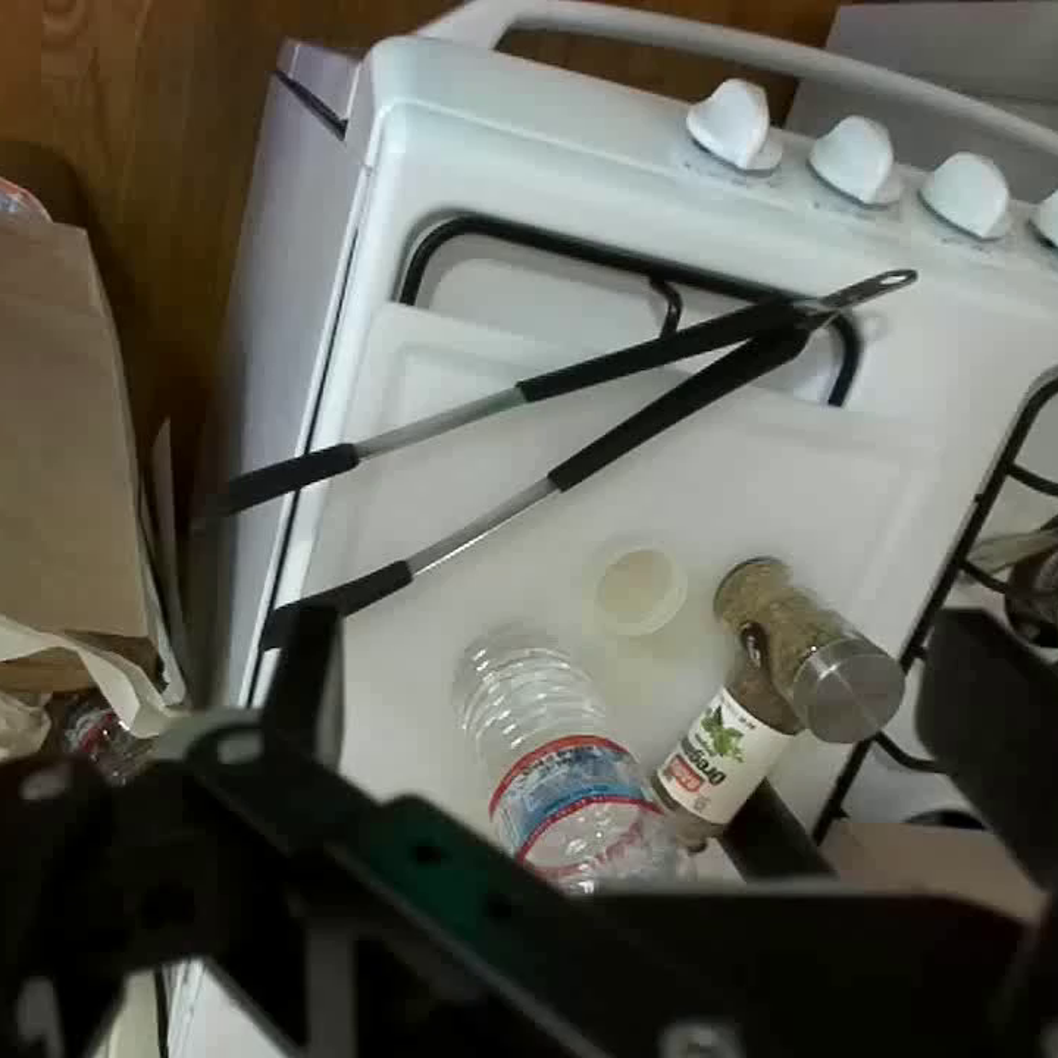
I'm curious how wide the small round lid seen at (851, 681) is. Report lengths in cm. 4cm
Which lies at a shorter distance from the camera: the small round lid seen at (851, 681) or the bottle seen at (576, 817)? The bottle
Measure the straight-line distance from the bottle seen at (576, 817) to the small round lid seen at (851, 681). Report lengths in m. 0.14m
